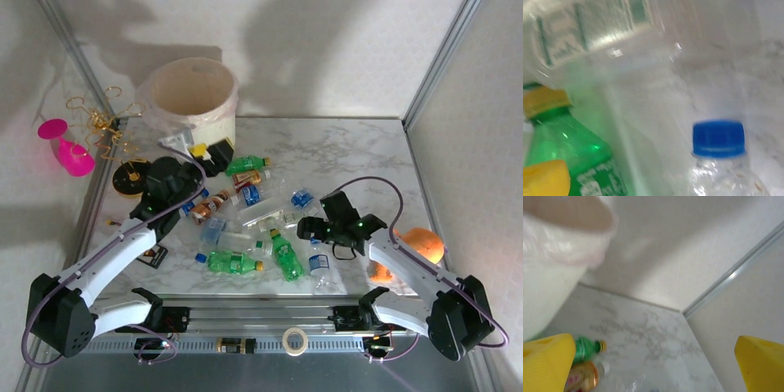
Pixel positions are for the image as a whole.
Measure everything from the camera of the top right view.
How far from the camera would you say the green-and-white label at (x=597, y=24) is? (in cm) Format: JSON
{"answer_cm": 12.3}
Homework: in the wrist camera image, how far above or below the gripper axis is the green-and-white label at (x=597, y=24)? (in cm) Format: JSON Positive means up.
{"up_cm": 4.7}
To grab the green-and-white label at (x=597, y=24), do I steer left or right? Format: JSON
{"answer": "left"}
